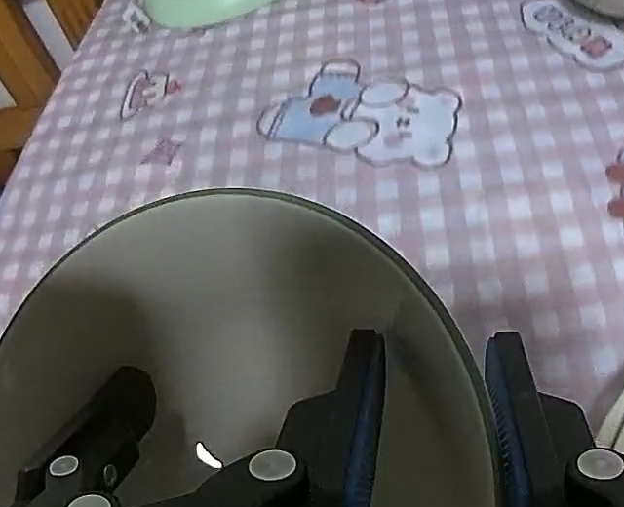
What is the distance between the camera and the spot at column 450, row 269?
Answer: 308 mm
Give me the depth of the spot at column 168, row 323.
Answer: 148 mm
Can you estimate how far the spot at column 134, row 344 is from the spot at column 208, row 179?
Answer: 250 mm
Estimate the distance that separates the spot at column 540, row 133 and the spot at column 1, row 45.
Answer: 722 mm
Range to the spot at column 1, row 45?
Answer: 720 mm
